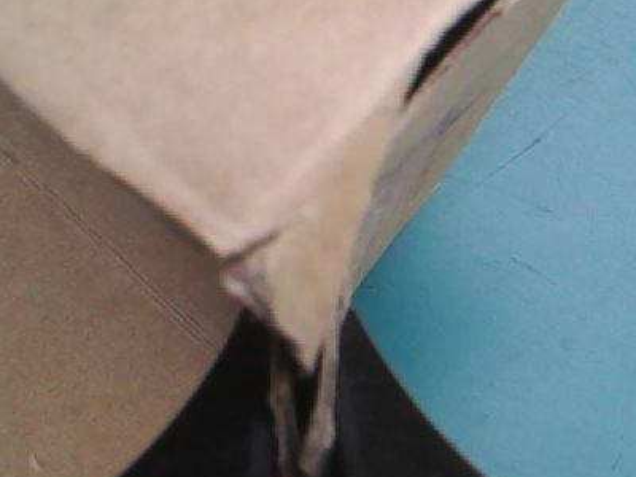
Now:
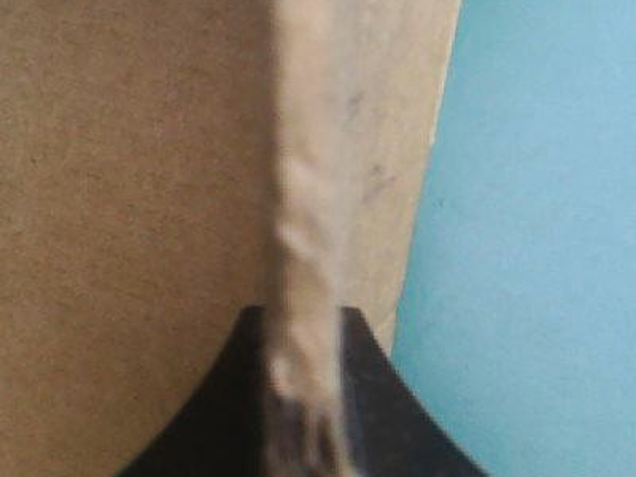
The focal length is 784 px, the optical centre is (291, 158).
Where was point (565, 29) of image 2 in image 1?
out of view
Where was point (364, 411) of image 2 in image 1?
on the gripper
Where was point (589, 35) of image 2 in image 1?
out of view
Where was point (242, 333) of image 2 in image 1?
on the gripper
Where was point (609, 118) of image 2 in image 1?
out of view
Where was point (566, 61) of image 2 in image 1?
out of view
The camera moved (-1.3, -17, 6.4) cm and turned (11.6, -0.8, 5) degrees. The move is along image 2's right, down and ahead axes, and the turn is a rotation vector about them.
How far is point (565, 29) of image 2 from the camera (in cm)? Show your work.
Same point in image 1: out of view, so can't triangulate
Estimated depth: about 30.9 cm
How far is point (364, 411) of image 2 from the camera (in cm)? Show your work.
Same point in image 1: it moves with the camera, so can't triangulate
Estimated depth: about 8.9 cm
